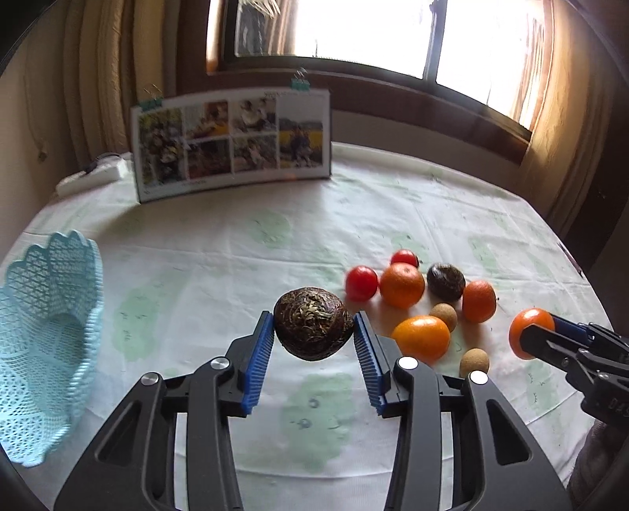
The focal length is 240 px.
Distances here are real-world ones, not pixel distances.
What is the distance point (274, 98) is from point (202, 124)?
10.5 cm

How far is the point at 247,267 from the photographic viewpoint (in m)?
0.213

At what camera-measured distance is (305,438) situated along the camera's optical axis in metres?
0.115

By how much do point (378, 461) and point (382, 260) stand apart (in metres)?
0.183

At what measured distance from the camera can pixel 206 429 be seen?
1.85 inches

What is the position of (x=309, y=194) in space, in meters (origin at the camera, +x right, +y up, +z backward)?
(-0.003, 0.086, -0.317)

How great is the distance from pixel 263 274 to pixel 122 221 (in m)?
0.221

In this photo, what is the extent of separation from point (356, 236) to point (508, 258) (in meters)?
0.241

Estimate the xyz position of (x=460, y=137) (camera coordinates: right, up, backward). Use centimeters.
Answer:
(50.0, 40.7, -62.9)

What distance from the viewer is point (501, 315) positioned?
19.2 centimetres

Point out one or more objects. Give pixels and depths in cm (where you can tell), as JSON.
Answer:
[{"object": "window", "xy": [377, 31]}, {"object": "round table", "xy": [220, 251], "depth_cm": 22.3}, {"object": "photo board", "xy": [232, 143], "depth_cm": 29.2}]

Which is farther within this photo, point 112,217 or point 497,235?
point 497,235

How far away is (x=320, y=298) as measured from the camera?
0.392 feet

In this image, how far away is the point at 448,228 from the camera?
0.979ft

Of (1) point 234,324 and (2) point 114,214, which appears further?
(2) point 114,214

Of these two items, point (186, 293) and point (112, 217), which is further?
point (112, 217)

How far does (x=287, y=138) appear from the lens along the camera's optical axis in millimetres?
315

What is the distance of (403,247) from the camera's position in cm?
25.6
